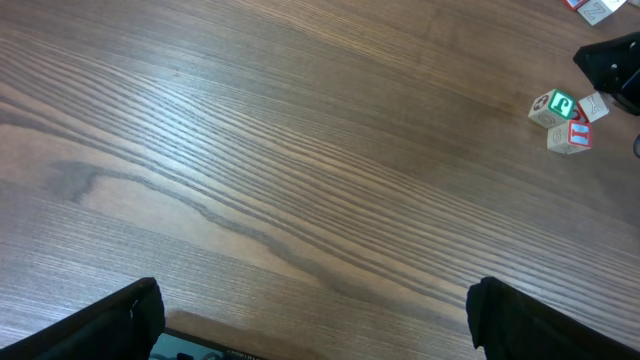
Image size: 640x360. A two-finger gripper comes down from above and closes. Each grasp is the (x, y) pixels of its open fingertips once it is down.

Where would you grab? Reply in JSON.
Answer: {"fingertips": [[544, 89], [578, 156]]}

